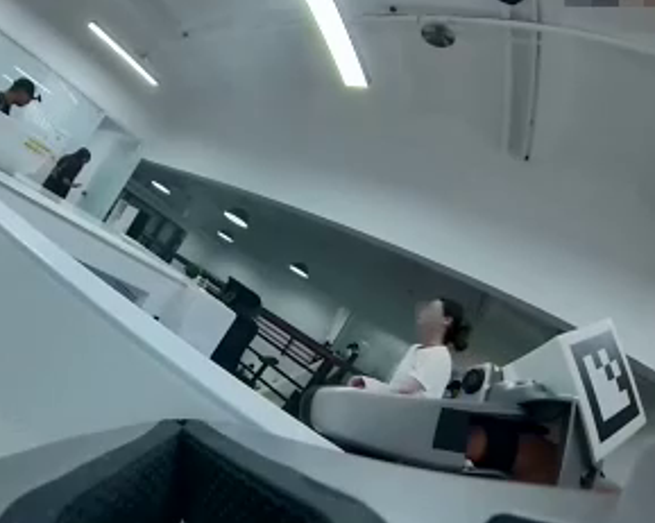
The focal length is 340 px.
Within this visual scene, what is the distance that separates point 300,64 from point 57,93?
3600 mm

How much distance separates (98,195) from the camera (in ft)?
15.361

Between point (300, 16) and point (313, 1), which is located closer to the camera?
point (313, 1)

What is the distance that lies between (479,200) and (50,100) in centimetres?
571.5

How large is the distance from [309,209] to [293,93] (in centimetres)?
173.3

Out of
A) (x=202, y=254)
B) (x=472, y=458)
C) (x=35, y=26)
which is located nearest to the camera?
(x=472, y=458)

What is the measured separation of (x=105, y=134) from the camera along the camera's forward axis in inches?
179.24

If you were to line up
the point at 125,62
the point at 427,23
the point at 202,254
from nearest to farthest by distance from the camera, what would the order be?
the point at 427,23 → the point at 125,62 → the point at 202,254

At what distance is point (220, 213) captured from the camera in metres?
5.604

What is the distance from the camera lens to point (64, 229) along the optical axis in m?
0.256

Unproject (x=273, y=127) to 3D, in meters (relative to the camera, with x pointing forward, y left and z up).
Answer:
(4.493, 0.648, 1.811)

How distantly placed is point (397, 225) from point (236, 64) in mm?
3109

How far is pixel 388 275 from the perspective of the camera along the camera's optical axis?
5.846 m

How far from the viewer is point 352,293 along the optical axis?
5762mm

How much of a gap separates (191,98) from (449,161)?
405.8 cm

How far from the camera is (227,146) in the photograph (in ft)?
15.275

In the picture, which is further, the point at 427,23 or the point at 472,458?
the point at 427,23

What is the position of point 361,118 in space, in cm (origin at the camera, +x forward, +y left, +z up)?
(413.4, -47.3, 168.0)

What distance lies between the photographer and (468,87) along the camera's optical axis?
328.7 centimetres

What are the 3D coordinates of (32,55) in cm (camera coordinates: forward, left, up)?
(314.6, 385.7, 309.2)

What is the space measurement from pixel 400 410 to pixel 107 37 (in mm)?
5019

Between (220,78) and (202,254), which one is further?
(202,254)

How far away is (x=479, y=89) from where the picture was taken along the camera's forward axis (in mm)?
3253
